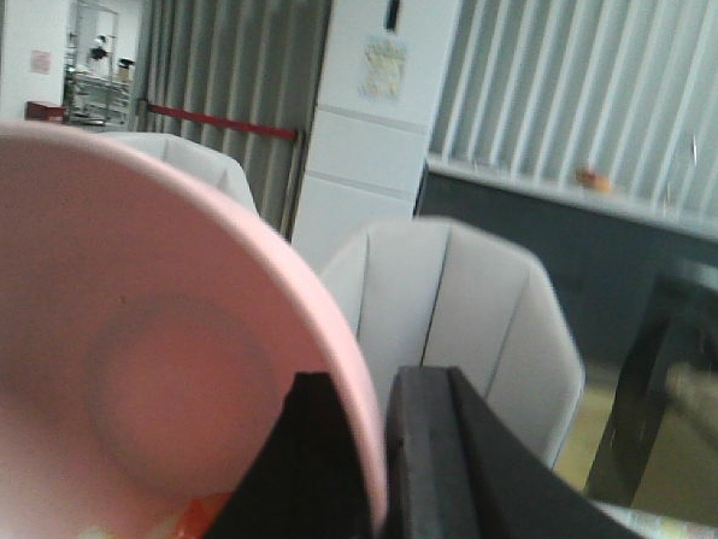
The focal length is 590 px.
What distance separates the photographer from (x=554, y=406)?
91.9cm

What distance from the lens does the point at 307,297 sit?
0.097 meters

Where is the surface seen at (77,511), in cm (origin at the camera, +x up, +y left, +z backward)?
(-6.3, 7.3, -15.9)

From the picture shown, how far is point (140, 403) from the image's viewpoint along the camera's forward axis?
0.162 m

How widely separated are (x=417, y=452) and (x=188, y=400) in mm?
86

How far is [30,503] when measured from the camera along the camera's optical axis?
0.155 meters

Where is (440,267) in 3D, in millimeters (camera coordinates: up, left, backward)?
(4, -147, -1070)

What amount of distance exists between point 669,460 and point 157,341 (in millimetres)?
1482

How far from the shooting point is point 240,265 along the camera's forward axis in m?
0.127

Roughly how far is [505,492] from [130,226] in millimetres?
98

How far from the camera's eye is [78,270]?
0.484 feet

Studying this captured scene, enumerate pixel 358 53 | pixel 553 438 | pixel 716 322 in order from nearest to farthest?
pixel 553 438 < pixel 716 322 < pixel 358 53

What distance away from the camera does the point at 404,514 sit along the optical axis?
3.22 inches

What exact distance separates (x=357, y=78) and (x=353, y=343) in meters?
2.951

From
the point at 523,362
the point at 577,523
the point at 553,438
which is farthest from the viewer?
the point at 523,362

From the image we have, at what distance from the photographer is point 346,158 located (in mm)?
2992

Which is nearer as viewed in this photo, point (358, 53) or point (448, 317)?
point (448, 317)

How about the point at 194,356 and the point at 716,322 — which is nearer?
the point at 194,356

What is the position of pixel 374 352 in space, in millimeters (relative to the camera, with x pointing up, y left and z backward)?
(-144, -26, -1035)

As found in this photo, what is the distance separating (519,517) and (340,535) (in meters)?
0.022

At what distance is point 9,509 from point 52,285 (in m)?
0.057

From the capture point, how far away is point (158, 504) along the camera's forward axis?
164 millimetres
